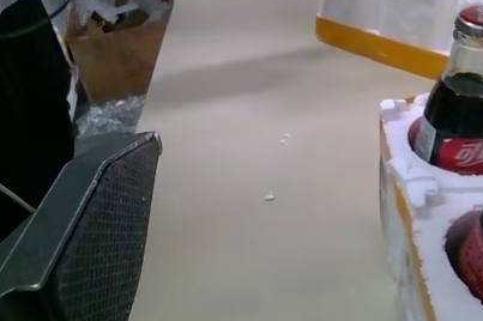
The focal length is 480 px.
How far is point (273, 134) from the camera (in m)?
0.47
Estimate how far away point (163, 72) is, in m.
0.57
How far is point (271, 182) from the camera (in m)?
0.41
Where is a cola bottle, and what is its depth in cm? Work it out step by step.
Pixel: (465, 104)
Edge pixels: (448, 169), (480, 6)
Span in the image = √((480 − 448)² + (169 − 6)²) = 166 px
Real span ≈ 9.5 cm
Distance = focal length × real span ÷ span in the image = 480 × 9.5 ÷ 166 = 27.5 cm
